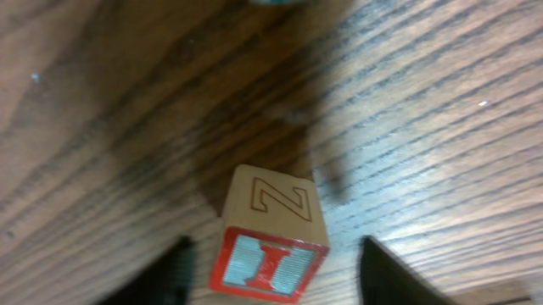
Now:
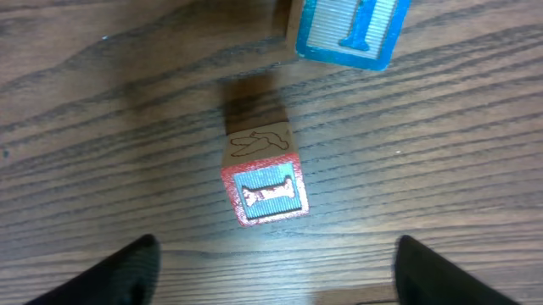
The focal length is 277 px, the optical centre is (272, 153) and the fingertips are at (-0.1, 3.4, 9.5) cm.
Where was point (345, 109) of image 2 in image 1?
[381, 66]
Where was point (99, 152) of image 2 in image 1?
[96, 209]
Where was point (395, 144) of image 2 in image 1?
[475, 93]
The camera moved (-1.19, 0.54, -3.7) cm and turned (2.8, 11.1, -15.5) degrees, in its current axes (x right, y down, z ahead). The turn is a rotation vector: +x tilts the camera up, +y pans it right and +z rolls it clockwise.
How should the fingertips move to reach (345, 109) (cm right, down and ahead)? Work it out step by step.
Same point in image 1: (381, 66)
Lens distortion: small
Without the rotation = (381, 66) rotated by (-2.8, -11.1, 15.5) degrees = (338, 108)
Disparity in x = 338 - 345 = -7 px, too small to triangulate
Depth by eye ~ 12.3 cm
Right of the camera = (x - centre x) * depth / focal length = (345 - 272) * 12.3 / 277 = 3.2 cm
Down from the camera = (y - centre y) * depth / focal length = (109 - 153) * 12.3 / 277 = -2.0 cm
From the fingertips = (right, down, depth) - fingertips = (3.2, -2.0, 12.3) - (-0.1, 3.4, 9.5) = (3.3, -5.4, 2.8) cm
Would the fingertips close on that exact spot? no
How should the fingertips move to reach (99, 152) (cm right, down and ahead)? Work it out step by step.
Same point in image 1: (96, 209)
Lens distortion: small
Without the rotation = (96, 209) rotated by (-2.8, -11.1, 15.5) degrees = (-5, 168)
Disparity in x = -5 - 99 = -104 px
Pixels from centre = -5 - 272 = -277 px
Depth = (focal length * move right - pixels from centre * move ahead) / disparity = (277 * (-1.19) - (-277) * (-3.7)) / (-104) = (-329.63 - 1024.9) / (-104) = -1354.53 / (-104) = 13.0 cm
Right of the camera = (x - centre x) * depth / focal length = (99 - 272) * 13.0 / 277 = -8.1 cm
Down from the camera = (y - centre y) * depth / focal length = (152 - 153) * 13.0 / 277 = 0.0 cm
From the fingertips = (right, down, depth) - fingertips = (-8.1, 0.0, 13.0) - (-0.1, 3.4, 9.5) = (-8.0, -3.4, 3.5) cm
Would the fingertips close on that exact spot? no
